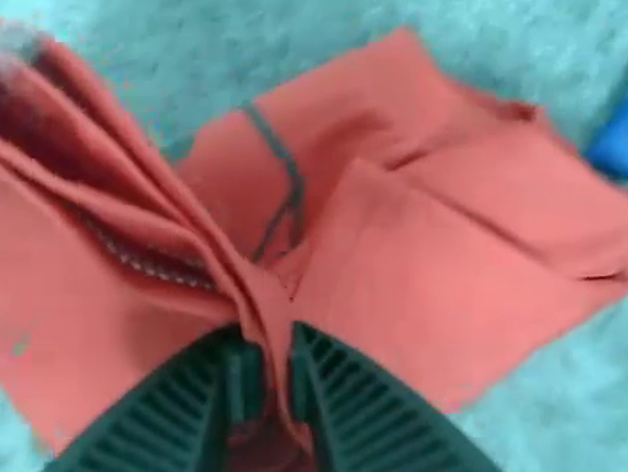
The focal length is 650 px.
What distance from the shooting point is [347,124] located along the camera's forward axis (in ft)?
0.623

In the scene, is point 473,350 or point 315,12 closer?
point 473,350

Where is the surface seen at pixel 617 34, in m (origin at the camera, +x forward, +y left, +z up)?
(0.227, -0.104, 0.069)

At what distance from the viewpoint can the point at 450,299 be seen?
0.182 meters

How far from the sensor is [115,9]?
0.219 m

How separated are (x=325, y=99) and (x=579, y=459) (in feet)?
0.496

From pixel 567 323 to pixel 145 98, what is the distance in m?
0.150

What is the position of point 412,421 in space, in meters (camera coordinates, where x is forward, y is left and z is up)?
(0.099, -0.015, -0.028)

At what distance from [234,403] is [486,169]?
10.1cm

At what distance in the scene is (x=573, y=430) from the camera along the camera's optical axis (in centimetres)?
22.9

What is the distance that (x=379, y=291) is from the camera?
0.183m

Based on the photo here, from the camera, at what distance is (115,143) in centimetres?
12.4

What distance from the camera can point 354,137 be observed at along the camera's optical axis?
0.190 meters

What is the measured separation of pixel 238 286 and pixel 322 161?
2.88 inches

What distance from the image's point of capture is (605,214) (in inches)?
7.07

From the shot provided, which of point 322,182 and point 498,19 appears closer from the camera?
point 322,182

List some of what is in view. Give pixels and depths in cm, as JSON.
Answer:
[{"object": "red shirt", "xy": [427, 256], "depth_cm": 18.1}]

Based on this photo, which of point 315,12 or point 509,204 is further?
point 315,12
